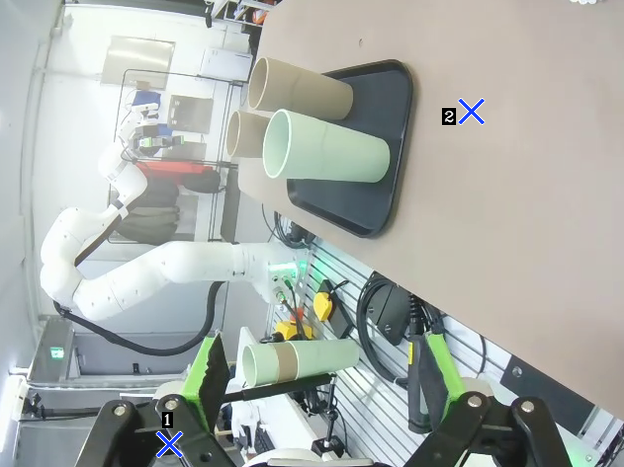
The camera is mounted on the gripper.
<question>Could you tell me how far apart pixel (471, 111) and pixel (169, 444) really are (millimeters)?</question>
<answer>408 mm</answer>
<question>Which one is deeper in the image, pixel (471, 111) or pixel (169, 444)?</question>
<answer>pixel (471, 111)</answer>
